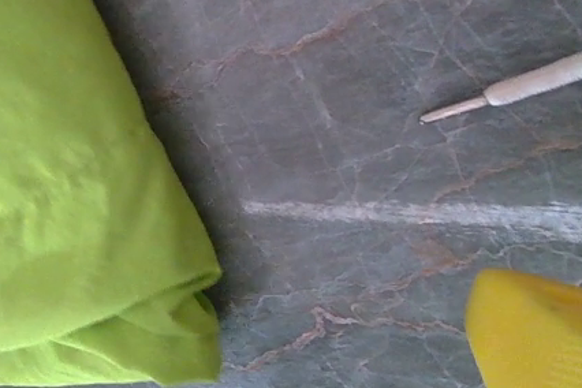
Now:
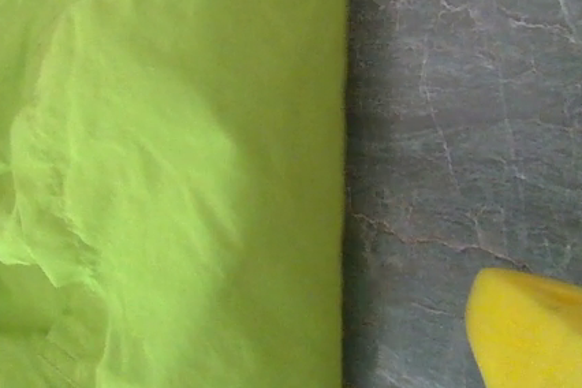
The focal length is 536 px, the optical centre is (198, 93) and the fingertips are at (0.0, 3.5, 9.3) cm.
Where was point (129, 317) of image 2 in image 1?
out of view
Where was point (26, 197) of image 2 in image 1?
out of view
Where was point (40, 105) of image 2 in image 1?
out of view
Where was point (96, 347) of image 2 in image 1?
out of view
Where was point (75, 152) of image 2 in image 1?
out of view
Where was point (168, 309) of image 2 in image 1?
out of view
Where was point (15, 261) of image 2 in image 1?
out of view
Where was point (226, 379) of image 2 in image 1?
[25, 126]
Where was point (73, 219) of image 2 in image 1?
out of view
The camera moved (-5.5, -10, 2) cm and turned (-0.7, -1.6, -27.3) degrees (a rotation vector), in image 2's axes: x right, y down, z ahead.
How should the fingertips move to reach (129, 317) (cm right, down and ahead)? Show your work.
In image 1: out of view, so can't triangulate
Estimated depth ≈ 17.7 cm
Right of the camera = (x - centre x) * depth / focal length = (129 - 198) * 17.7 / 536 = -2.3 cm
Down from the camera = (y - centre y) * depth / focal length = (317 - 93) * 17.7 / 536 = 7.4 cm
From the fingertips = (right, down, depth) - fingertips = (-2.3, 7.4, 17.7) - (0.0, 3.5, 9.3) = (-2.3, 3.9, 8.4) cm
If I closed now, would that point be between the fingertips? no
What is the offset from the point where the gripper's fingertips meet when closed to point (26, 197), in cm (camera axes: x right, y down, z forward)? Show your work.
In image 1: out of view, so can't triangulate
Estimated depth ≈ 20.1 cm
Right of the camera = (x - centre x) * depth / focal length = (26 - 198) * 20.1 / 536 = -6.5 cm
Down from the camera = (y - centre y) * depth / focal length = (197 - 93) * 20.1 / 536 = 3.9 cm
From the fingertips = (right, down, depth) - fingertips = (-6.5, 3.9, 20.1) - (0.0, 3.5, 9.3) = (-6.5, 0.4, 10.8) cm
If I closed now, would that point be between the fingertips? no
